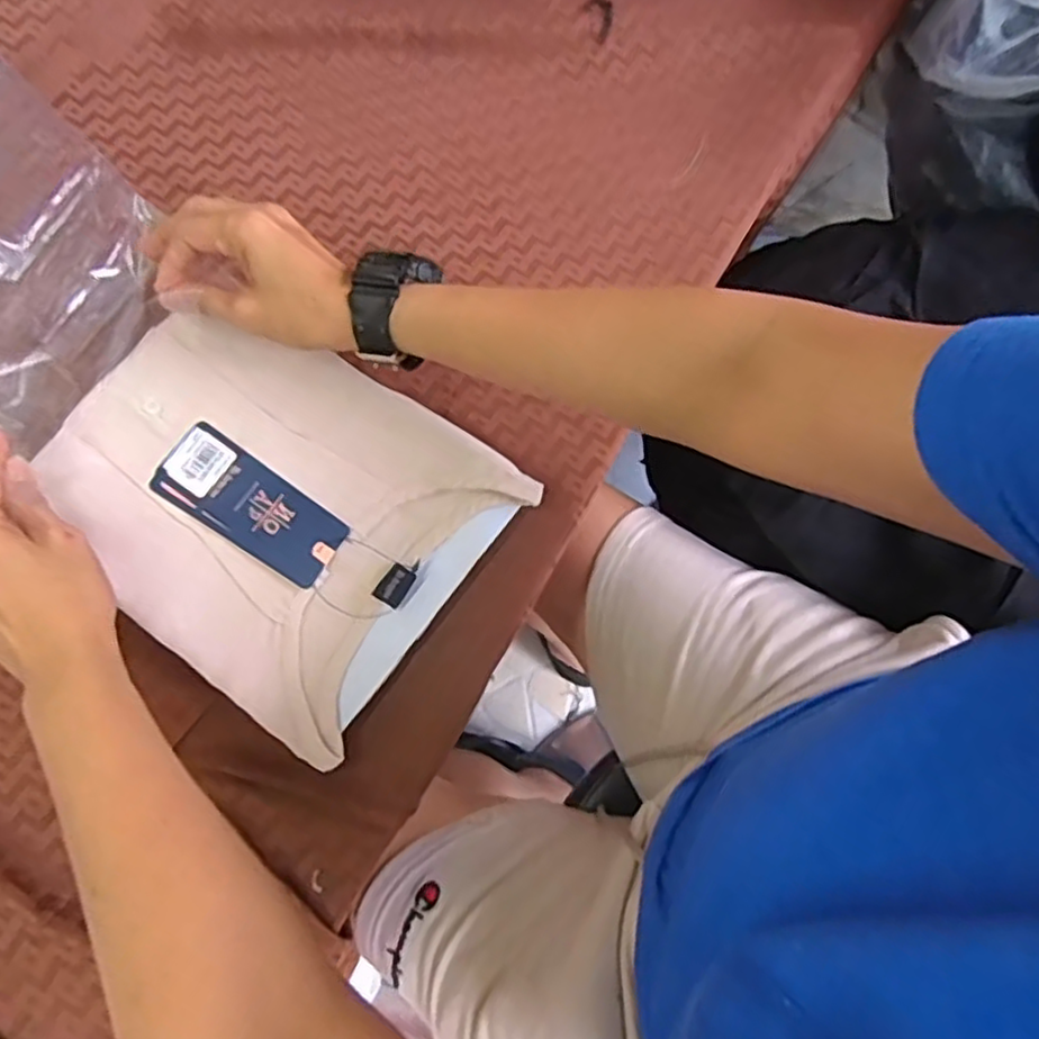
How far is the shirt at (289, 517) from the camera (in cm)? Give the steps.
Edges: (95, 385), (422, 635)
True size ≈ 25.7 cm
Size in the image = √((422 − 95)² + (635 − 385)²) = 412 px
Focal length ≈ 750 px
Distance = focal length × true size / size in the image = 750 × 25.7 / 412 = 46.8 cm
